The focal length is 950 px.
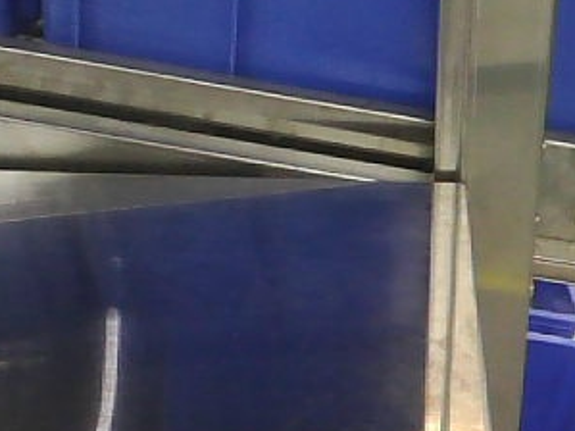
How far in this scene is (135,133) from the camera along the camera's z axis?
609 mm

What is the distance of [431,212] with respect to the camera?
53.7 centimetres

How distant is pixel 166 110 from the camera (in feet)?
2.030

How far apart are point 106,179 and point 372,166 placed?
0.530 feet

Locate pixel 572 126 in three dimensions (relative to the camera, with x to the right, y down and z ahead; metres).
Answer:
(0.193, -0.061, 0.635)

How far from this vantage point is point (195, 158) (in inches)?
23.79

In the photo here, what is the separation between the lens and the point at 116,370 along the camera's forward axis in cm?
37.9

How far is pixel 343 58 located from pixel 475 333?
266 mm

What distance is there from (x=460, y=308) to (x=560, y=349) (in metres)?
0.850

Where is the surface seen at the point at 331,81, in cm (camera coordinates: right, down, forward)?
(2.9, -8.6, 62.3)

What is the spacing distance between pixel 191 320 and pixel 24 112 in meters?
0.254

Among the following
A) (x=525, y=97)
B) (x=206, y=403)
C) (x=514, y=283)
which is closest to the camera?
(x=206, y=403)

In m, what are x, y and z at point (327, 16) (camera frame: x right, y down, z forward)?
(0.026, -0.124, 0.606)

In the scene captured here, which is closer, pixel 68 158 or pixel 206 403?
pixel 206 403

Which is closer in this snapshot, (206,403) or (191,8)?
(206,403)

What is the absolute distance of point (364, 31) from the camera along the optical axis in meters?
0.604

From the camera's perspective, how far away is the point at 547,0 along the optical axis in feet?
1.656

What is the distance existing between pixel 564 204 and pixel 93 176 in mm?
307

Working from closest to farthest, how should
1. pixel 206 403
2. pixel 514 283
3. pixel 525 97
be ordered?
pixel 206 403 < pixel 525 97 < pixel 514 283

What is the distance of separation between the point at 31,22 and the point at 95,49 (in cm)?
7.8

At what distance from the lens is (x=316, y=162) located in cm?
60.2

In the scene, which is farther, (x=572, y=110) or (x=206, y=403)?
(x=572, y=110)

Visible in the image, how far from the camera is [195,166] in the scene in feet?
1.995
